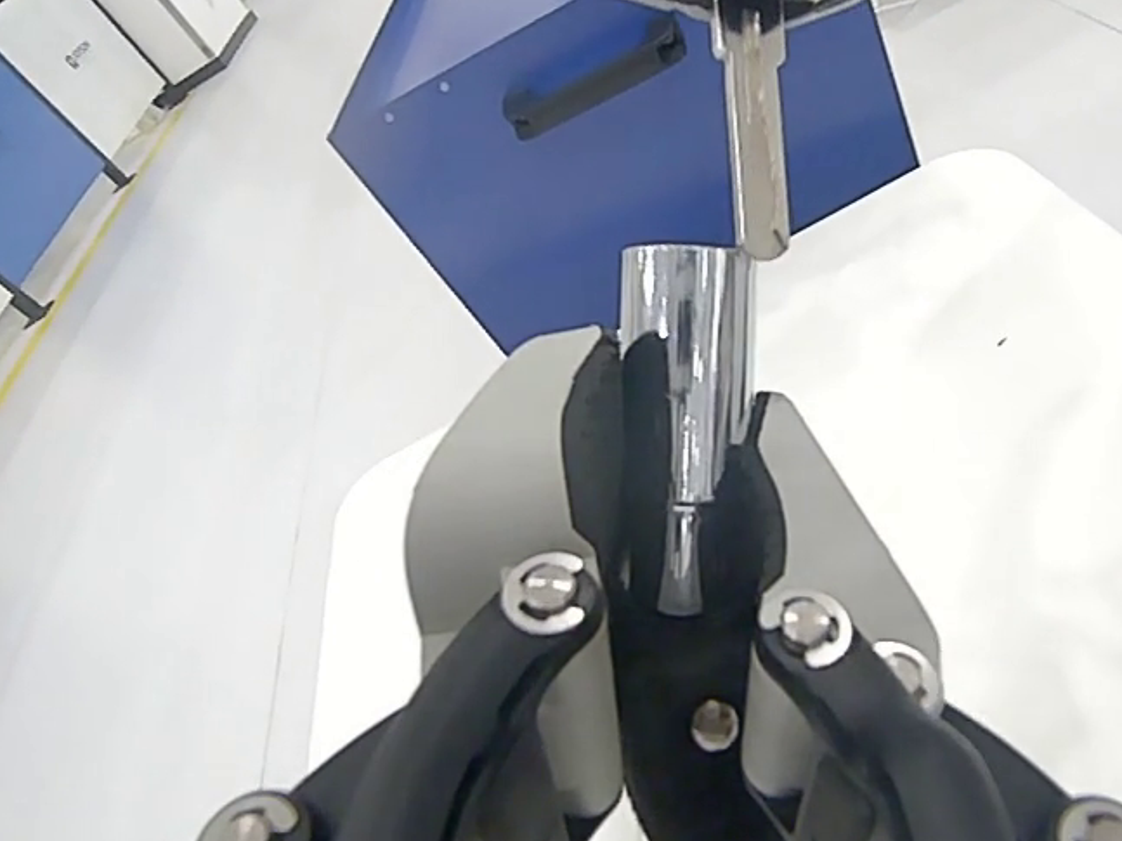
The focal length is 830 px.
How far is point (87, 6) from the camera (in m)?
5.054
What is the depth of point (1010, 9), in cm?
193.6
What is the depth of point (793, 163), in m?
0.668
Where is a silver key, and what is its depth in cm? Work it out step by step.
Position in the image: (746, 49)
Opposite edges: (746, 12), (772, 256)
Apparent size = √((772 - 746)² + (256 - 12)²) = 245 px
Actual size ≈ 3.3 cm
Distance from the camera = focal length × actual size / apparent size = 830 × 3.3 / 245 = 11.2 cm
